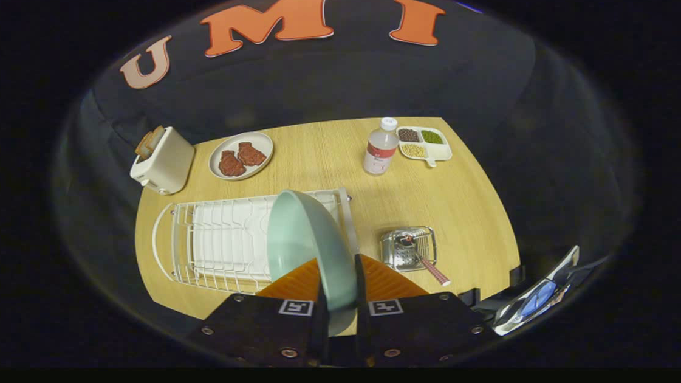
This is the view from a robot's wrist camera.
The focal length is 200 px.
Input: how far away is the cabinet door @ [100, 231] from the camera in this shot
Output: not in the image
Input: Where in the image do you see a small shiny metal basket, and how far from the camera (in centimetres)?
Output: [409, 248], 36.4 centimetres
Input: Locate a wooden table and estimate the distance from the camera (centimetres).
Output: [319, 163], 49.2 centimetres
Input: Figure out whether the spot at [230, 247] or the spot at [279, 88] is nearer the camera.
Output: the spot at [230, 247]
